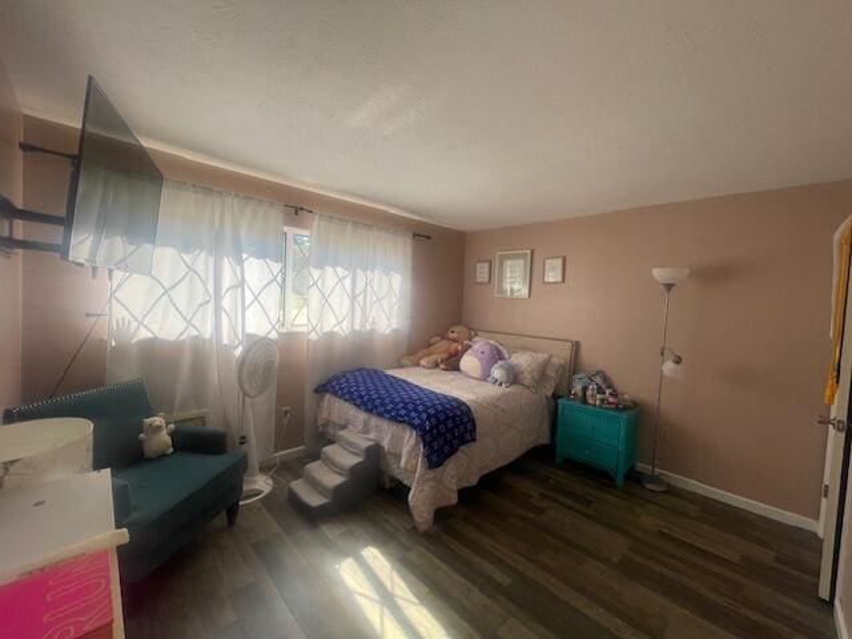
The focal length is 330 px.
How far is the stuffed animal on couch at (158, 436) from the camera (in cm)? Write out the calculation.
Edge pixels: (156, 415), (156, 458)
Actual span ≈ 25.1 cm
Apparent span = 458 − 415 = 43 px
Depth = focal length × actual span / apparent span = 330 × 25.1 / 43 = 192.6 cm
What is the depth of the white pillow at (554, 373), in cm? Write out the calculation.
Edge pixels: (557, 356), (546, 394)
Actual span ≈ 38.5 cm
Apparent span = √((557 − 546)² + (394 − 356)²) = 40 px
Depth = focal length × actual span / apparent span = 330 × 38.5 / 40 = 317.6 cm
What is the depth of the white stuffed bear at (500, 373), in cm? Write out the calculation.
Edge pixels: (487, 378), (516, 377)
Actual span ≈ 25.8 cm
Apparent span = √((516 − 487)² + (378 − 377)²) = 29 px
Depth = focal length × actual span / apparent span = 330 × 25.8 / 29 = 293.6 cm
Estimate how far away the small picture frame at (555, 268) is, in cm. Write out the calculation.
Edge pixels: (554, 256), (554, 284)
Actual span ≈ 28.8 cm
Apparent span = 284 − 256 = 28 px
Depth = focal length × actual span / apparent span = 330 × 28.8 / 28 = 339.4 cm
